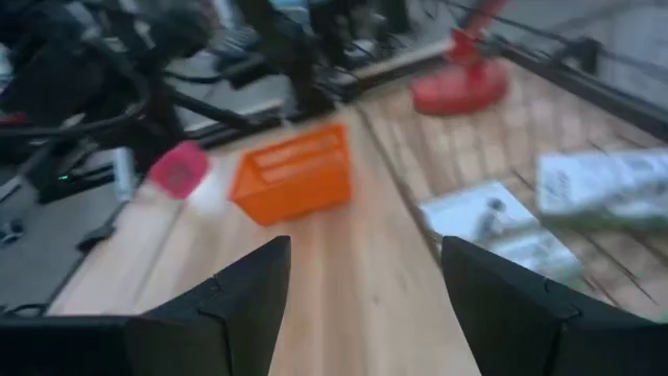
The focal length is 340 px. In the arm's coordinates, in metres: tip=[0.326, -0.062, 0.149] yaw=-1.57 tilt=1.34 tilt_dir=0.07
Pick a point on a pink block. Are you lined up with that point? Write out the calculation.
Pink block: at (180, 170)
Spot straight below the gripper: below the image
Error right in the image ≈ -0.142 m
Error up in the image ≈ 0.145 m
Image right, in the arm's axes = (cos(yaw), sin(yaw)) = (cos(-1.57), sin(-1.57)) = (0.001, -1.000)
Image up, in the arm's axes = (-sin(yaw), cos(yaw)) = (1.000, 0.001)
Move = error right * image right + error up * image up = -0.142 * (0.001, -1.000) + 0.145 * (1.000, 0.001) = (0.145, 0.142) m
Target = tip + move = (0.326, -0.062) + (0.145, 0.142) = (0.471, 0.080) m
Length of the move = sqrt(0.145^2 + 0.142^2) = 0.203 m
Lined up (within 0.02 m)? 0.203 >= 0.02, so no
